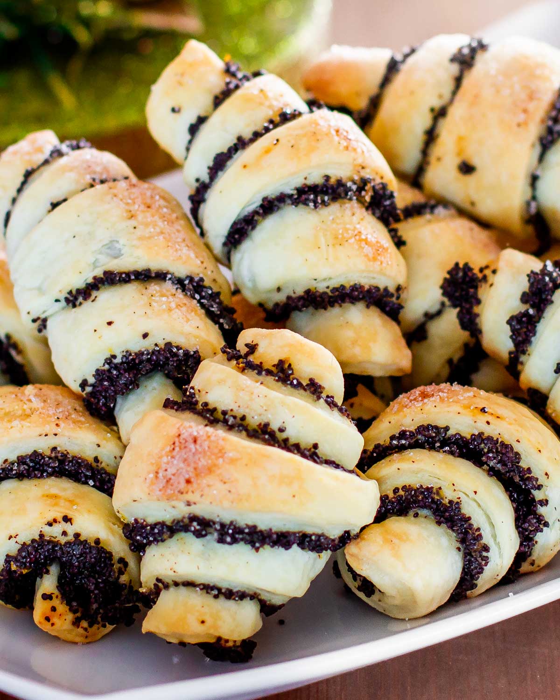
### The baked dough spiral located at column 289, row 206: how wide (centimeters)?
3.4 cm.

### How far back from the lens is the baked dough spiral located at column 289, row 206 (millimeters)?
220 mm.

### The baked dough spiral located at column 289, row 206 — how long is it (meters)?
0.070 m.

